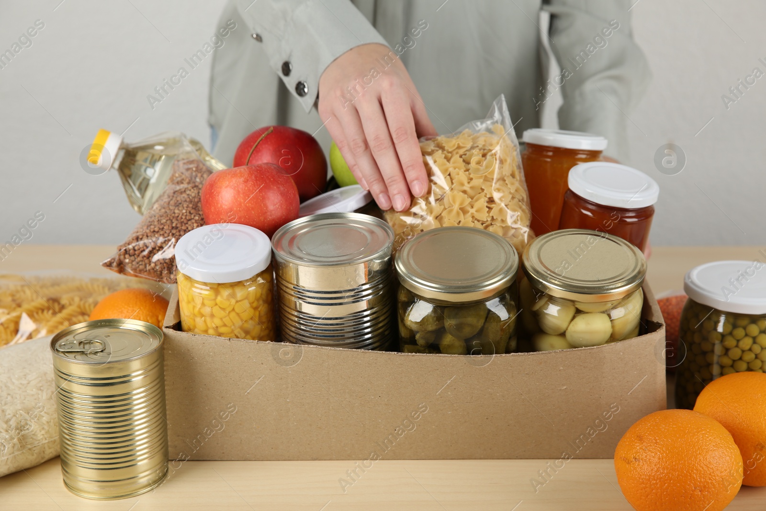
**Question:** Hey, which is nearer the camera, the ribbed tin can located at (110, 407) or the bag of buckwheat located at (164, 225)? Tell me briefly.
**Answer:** The ribbed tin can, by the look of it.

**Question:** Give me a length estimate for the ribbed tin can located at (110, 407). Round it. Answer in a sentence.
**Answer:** It measures roughly 12 cm.

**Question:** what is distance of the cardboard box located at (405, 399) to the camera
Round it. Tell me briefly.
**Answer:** Close to 63 cm.

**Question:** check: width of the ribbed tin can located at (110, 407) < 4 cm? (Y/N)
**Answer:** N

